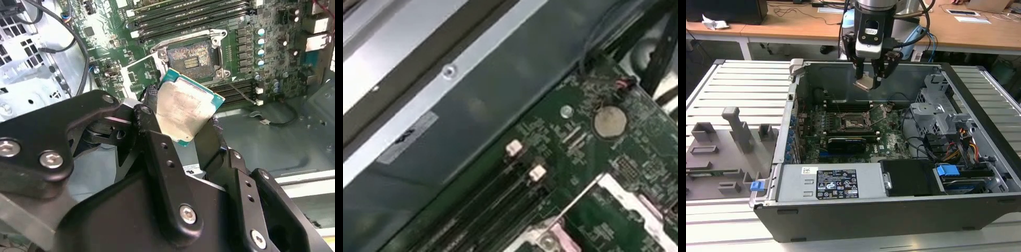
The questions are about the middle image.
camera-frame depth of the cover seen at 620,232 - 12.1 in.
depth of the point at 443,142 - 10.2 in.
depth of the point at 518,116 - 12.8 in.
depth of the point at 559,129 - 12.7 in.
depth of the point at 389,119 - 7.0 in.
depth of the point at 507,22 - 7.1 in.
